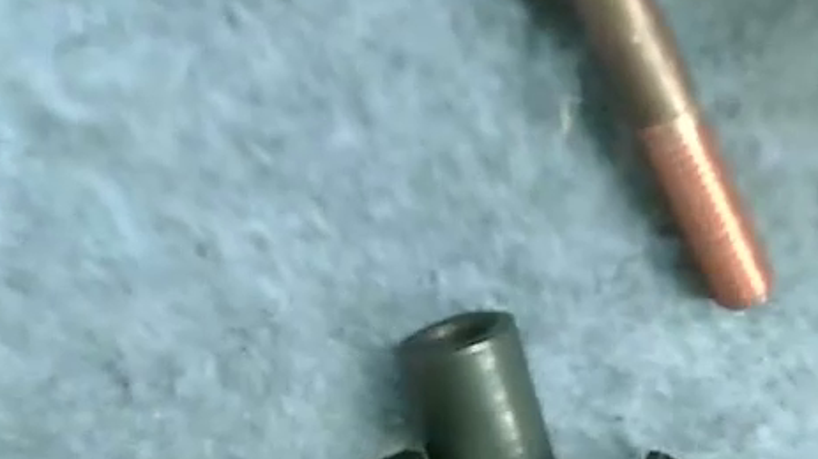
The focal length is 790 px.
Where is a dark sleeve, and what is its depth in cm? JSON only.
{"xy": [486, 438], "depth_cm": 10.8}
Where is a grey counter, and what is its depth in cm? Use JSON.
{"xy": [119, 170], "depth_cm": 11.4}
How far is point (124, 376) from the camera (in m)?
0.12
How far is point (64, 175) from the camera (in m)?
0.11
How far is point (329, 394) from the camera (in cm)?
12.4
